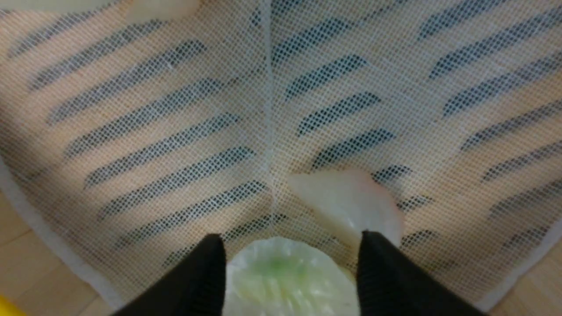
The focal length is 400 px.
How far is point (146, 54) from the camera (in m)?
0.13
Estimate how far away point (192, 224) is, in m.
0.14
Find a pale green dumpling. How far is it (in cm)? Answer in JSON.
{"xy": [288, 280], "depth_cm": 13.6}
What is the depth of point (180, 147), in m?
0.14
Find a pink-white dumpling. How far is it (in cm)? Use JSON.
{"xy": [347, 206], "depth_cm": 13.3}
